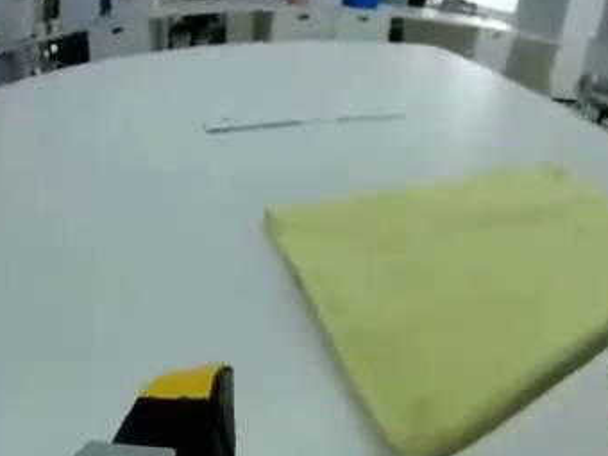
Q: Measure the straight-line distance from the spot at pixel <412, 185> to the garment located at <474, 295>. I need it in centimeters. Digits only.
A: 16.1
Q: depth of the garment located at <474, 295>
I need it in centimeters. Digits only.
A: 24.6
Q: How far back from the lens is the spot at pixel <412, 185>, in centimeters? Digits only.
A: 37.7
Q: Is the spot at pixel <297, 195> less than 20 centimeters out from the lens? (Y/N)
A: N
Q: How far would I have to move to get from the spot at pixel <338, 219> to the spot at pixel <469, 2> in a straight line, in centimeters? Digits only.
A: 459.6
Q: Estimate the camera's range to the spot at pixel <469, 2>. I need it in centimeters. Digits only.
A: 361.3
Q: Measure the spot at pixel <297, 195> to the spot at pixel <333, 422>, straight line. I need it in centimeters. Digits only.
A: 22.3
